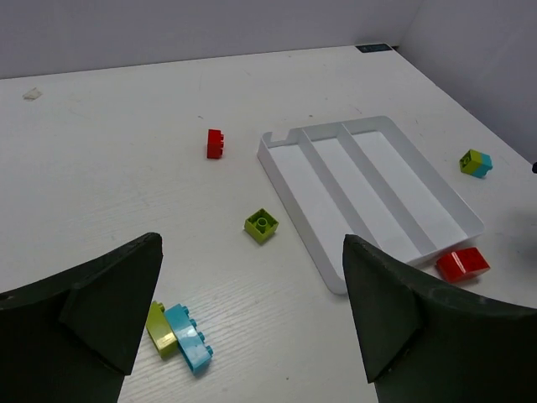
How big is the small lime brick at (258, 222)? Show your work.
Actual span: about 3.6 cm
Endpoints: (251, 216), (271, 235)
Span in the image = sqrt((271 - 251)^2 + (235 - 216)^2) = 28 px
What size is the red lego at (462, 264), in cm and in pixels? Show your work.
Actual span: about 6.1 cm
Endpoints: (440, 271), (483, 258)
Span in the image = sqrt((483 - 440)^2 + (271 - 258)^2) = 45 px
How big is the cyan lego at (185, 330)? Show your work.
Actual span: about 6.5 cm
Endpoints: (174, 307), (204, 366)
Span in the image = sqrt((204 - 174)^2 + (366 - 307)^2) = 66 px
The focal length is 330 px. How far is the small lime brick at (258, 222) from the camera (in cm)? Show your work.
Distance from the camera = focal length * actual span / span in the image = 330 * 3.6 / 28 = 42.4 cm
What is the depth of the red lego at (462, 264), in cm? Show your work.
Distance from the camera = focal length * actual span / span in the image = 330 * 6.1 / 45 = 44.7 cm
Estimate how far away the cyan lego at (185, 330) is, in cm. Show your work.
Distance from the camera = focal length * actual span / span in the image = 330 * 6.5 / 66 = 32.5 cm
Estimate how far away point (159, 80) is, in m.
0.601
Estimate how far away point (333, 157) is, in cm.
55.8
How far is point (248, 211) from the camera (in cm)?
46.3
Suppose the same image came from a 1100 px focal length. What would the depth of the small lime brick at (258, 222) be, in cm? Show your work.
Distance from the camera = focal length * actual span / span in the image = 1100 * 3.6 / 28 = 141.4 cm
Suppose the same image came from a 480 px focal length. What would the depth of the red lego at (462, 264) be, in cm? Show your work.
Distance from the camera = focal length * actual span / span in the image = 480 * 6.1 / 45 = 65.1 cm
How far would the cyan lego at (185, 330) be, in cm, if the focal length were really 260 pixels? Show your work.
Distance from the camera = focal length * actual span / span in the image = 260 * 6.5 / 66 = 25.6 cm
